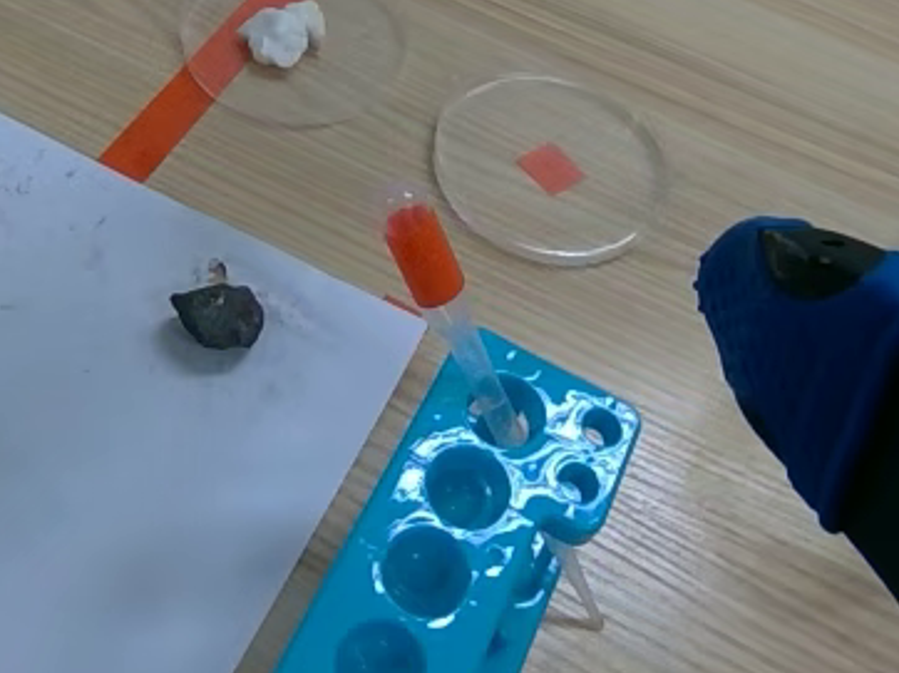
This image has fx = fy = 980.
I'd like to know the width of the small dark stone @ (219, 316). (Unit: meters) 0.026 meters
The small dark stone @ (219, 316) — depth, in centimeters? 30.6 centimeters
